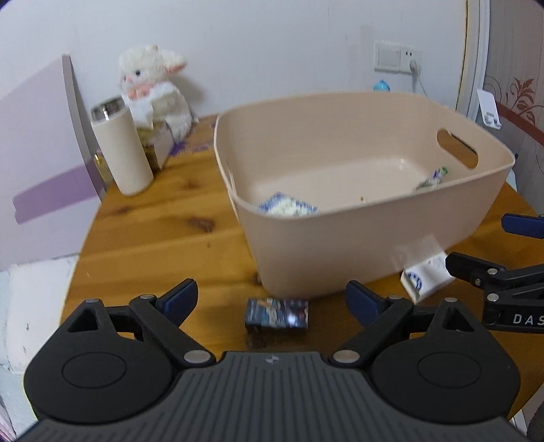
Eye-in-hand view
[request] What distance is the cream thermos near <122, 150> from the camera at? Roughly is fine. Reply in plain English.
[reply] The camera sees the cream thermos near <122, 150> at a depth of 31 cm.
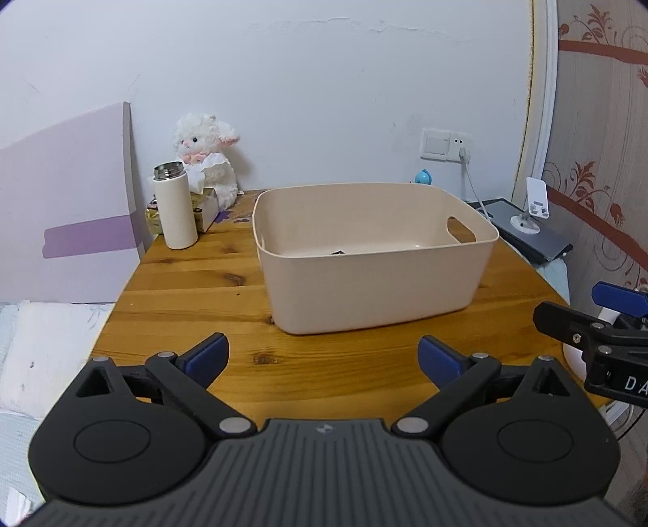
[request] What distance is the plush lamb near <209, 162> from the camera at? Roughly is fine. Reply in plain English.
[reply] The camera sees the plush lamb near <209, 162> at a depth of 59 cm.
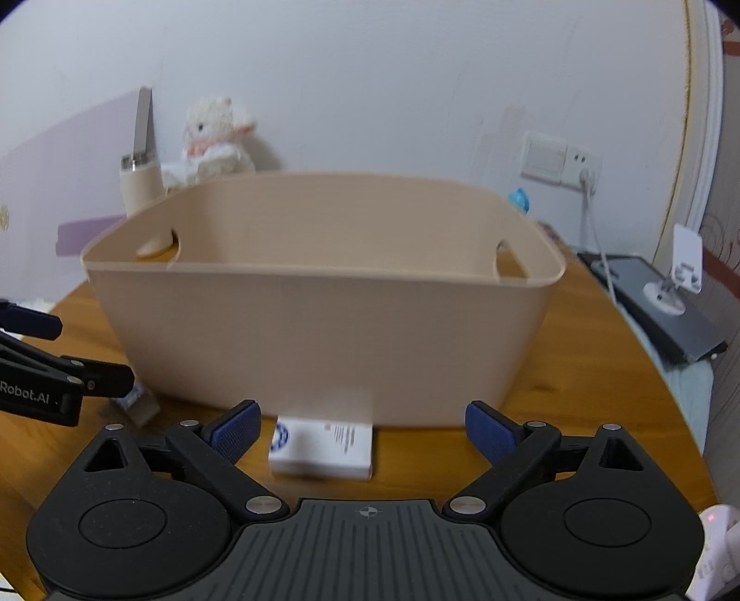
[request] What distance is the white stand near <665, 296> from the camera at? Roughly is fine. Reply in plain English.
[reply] The camera sees the white stand near <665, 296> at a depth of 45 cm.
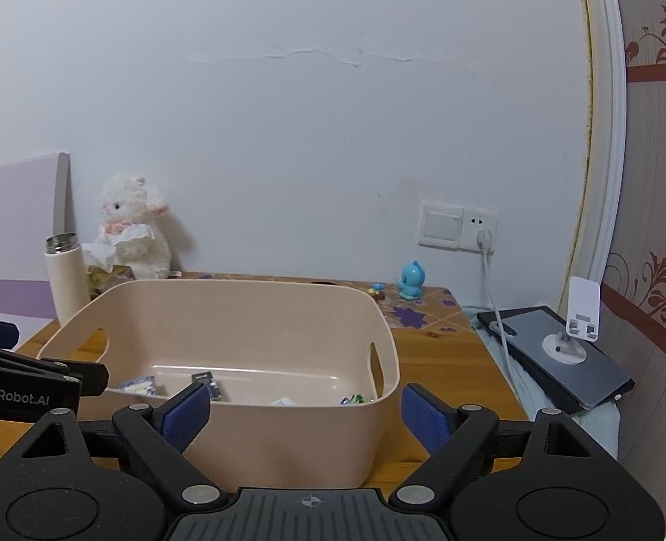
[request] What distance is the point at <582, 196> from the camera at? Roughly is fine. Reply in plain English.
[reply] The camera sees the point at <582, 196> at a depth of 68 cm.
